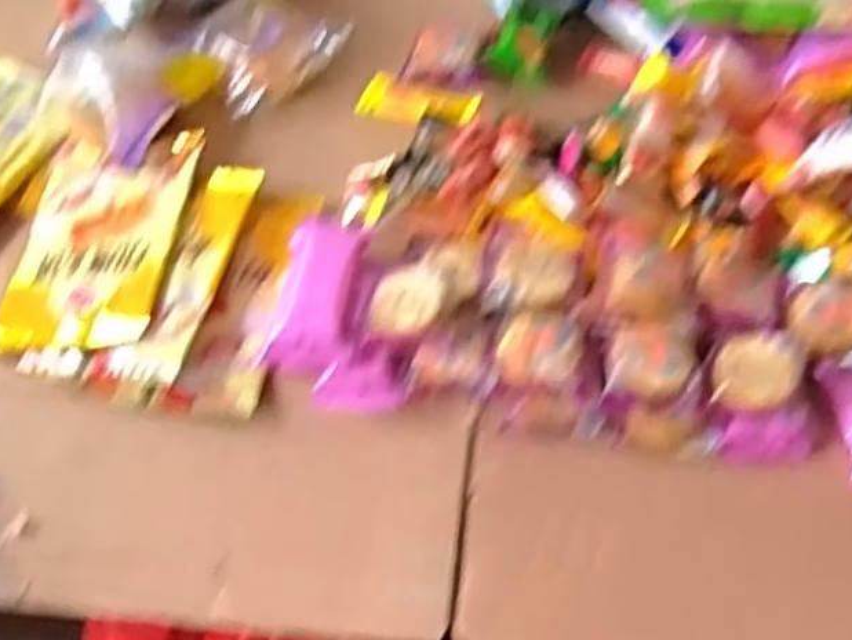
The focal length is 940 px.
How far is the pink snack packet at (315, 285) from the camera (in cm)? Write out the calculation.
Edge pixels: (330, 217), (301, 372)
Real size ≈ 8.8 cm
Size in the image = √((330 - 301)² + (372 - 217)²) = 158 px
Depth = focal length · real size / size in the image = 940 · 8.8 / 158 = 52.4 cm
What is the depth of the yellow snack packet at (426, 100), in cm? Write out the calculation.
Edge pixels: (362, 91), (476, 113)
Real size ≈ 7.7 cm
Size in the image = √((476 - 362)² + (113 - 91)²) = 116 px
Depth = focal length · real size / size in the image = 940 · 7.7 / 116 = 62.4 cm
